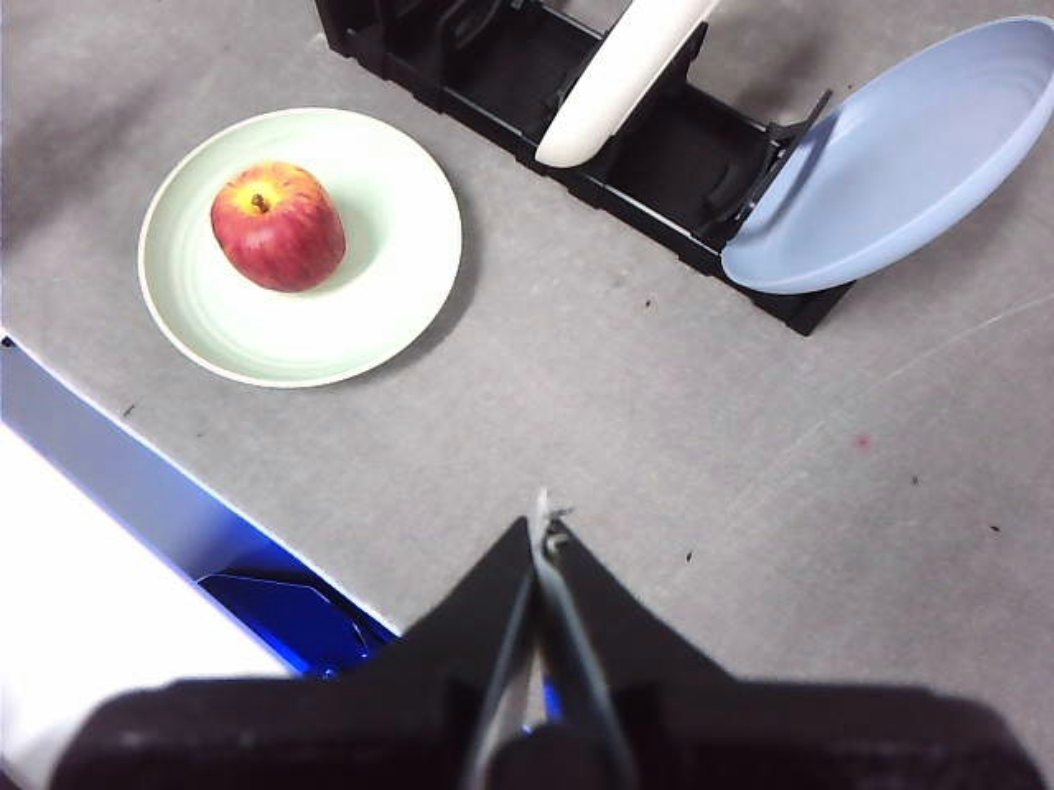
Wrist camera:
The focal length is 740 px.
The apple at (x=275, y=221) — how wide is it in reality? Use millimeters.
roughly 68 mm
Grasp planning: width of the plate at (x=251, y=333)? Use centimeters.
roughly 19.8 cm
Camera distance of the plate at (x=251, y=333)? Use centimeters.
roughly 46.6 cm
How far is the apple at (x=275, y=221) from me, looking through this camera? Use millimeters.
roughly 420 mm
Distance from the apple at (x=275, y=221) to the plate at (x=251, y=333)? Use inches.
roughly 3.2 in
